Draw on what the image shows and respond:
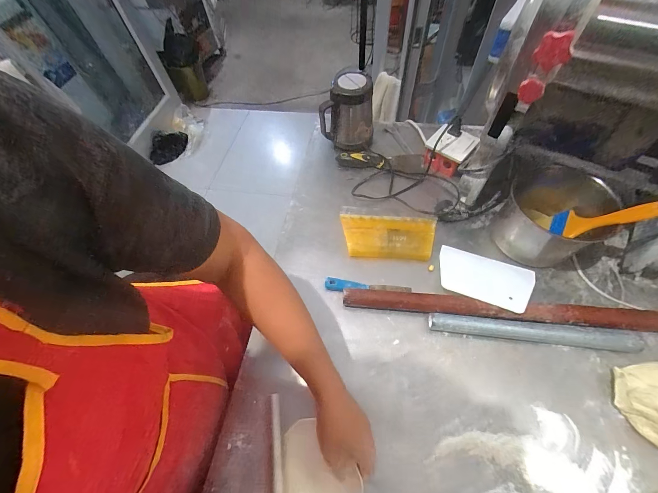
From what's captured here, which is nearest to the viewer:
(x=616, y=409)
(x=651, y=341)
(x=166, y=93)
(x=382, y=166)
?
(x=616, y=409)

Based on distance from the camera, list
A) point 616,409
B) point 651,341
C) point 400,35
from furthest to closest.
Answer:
point 400,35, point 651,341, point 616,409

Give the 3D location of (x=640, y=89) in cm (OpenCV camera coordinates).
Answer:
(36.9, -18.6, 33.3)

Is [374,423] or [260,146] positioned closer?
[374,423]

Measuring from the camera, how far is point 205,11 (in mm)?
1621

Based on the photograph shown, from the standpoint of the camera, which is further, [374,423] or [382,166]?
[382,166]

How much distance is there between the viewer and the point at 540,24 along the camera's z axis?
319 millimetres

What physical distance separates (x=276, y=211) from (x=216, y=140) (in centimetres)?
57.1

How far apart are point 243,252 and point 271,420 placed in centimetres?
23.9

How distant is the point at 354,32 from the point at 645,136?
7.208 feet

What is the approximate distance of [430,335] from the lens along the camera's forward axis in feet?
1.477

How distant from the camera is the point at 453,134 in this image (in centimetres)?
59.9

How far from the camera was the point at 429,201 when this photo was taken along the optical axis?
0.563m

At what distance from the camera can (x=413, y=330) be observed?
45.6cm

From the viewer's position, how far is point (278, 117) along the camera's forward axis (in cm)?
175.2

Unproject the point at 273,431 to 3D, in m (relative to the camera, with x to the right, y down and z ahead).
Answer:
(-0.075, 0.249, 0.378)

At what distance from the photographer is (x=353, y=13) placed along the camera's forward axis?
1994mm

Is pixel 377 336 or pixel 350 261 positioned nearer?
pixel 377 336

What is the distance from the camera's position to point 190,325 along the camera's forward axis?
41.1cm

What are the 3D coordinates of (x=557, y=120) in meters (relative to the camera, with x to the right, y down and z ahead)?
(0.376, -0.207, 0.462)

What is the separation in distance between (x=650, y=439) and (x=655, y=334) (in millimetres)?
154

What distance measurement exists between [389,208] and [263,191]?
3.683ft

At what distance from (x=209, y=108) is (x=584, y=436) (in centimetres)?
203.2
